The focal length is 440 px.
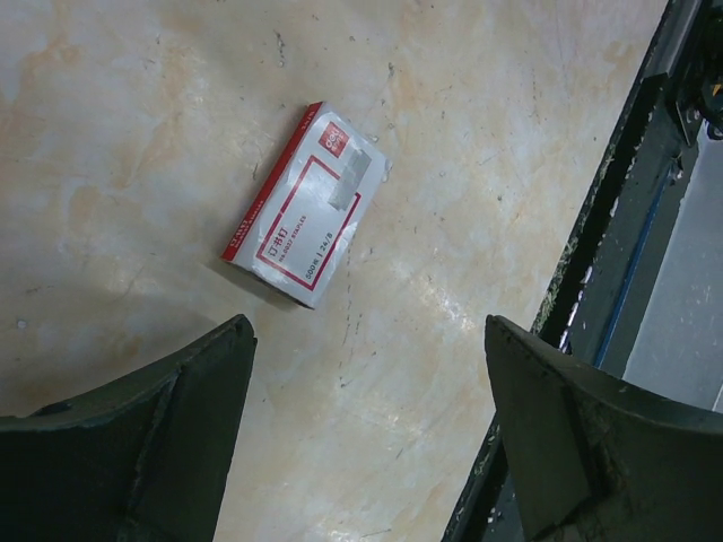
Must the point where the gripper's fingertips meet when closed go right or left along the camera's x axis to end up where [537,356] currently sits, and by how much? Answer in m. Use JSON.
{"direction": "right", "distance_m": 0.039}

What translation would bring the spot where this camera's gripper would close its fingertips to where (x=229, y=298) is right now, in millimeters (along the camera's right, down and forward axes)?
(-50, -9, 10)

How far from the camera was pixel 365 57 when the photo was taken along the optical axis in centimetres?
18.3

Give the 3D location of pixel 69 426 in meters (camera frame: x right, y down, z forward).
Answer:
(-0.041, 0.021, 0.060)

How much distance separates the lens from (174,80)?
0.138 m

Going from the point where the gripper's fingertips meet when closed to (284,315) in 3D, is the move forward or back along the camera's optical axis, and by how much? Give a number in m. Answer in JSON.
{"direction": "forward", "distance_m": 0.025}

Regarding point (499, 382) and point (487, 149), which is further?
point (487, 149)

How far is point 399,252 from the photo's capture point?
0.209m

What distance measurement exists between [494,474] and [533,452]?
217mm

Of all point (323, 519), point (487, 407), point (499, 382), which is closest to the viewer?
point (499, 382)

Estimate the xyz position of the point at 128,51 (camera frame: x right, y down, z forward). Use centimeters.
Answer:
(-7.1, -6.5, 12.9)

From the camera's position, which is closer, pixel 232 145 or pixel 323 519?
pixel 232 145

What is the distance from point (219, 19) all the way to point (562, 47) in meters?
0.225

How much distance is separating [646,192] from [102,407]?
434 millimetres

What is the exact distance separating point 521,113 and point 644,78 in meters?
0.187

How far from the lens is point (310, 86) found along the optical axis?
16.8 centimetres

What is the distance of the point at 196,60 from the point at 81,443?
0.124 m

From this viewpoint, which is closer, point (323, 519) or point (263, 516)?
point (263, 516)

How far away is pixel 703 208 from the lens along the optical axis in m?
0.480

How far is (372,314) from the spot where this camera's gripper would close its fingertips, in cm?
5.4

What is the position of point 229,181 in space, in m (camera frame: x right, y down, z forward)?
(-0.048, -0.032, 0.154)

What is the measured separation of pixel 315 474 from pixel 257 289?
0.089 m

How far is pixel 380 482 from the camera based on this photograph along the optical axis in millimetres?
220

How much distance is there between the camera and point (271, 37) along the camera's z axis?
157 mm

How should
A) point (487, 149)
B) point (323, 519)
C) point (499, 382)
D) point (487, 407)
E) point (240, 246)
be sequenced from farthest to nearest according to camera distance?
point (487, 407) > point (487, 149) > point (323, 519) > point (240, 246) > point (499, 382)

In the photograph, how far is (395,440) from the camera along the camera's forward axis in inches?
8.80

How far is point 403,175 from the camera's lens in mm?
205
